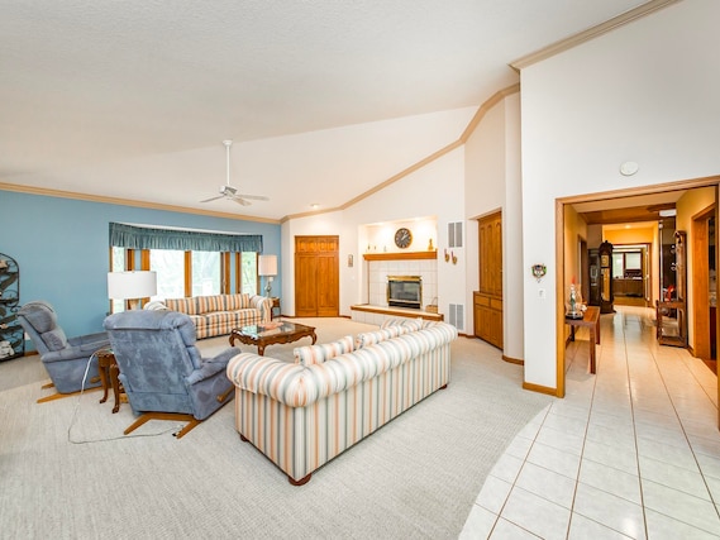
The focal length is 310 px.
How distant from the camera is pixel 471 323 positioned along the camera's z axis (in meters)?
5.76

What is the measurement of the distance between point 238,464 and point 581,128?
4.20 metres

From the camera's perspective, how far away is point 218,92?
9.93ft

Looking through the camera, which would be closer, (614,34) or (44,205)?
(614,34)

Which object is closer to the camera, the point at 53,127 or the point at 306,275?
the point at 53,127

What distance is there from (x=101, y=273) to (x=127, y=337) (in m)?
4.59

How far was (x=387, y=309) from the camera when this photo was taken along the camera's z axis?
7224 millimetres

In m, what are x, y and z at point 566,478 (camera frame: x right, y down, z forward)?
(1.34, 1.36, 1.97)

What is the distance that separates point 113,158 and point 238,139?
1.82 m

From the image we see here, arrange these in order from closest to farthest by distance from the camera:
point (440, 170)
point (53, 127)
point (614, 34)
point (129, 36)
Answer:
1. point (129, 36)
2. point (614, 34)
3. point (53, 127)
4. point (440, 170)

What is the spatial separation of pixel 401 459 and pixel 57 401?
12.0 ft

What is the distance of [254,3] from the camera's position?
207 cm

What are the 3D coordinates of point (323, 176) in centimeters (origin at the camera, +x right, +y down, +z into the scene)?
(-71, -184, 605)

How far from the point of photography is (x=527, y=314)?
3393 mm

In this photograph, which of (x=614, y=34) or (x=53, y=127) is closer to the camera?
(x=614, y=34)

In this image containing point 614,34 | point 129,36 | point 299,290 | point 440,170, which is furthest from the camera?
point 299,290

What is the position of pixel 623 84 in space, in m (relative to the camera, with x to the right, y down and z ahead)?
(2.43, -1.72, 2.80)

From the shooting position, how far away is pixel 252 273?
859cm

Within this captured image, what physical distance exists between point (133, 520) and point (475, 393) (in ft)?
9.72

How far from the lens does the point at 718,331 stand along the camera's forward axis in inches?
97.2

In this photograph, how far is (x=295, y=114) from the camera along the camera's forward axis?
367 cm

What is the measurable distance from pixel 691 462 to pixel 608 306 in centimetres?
804

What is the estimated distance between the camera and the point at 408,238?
23.7 feet
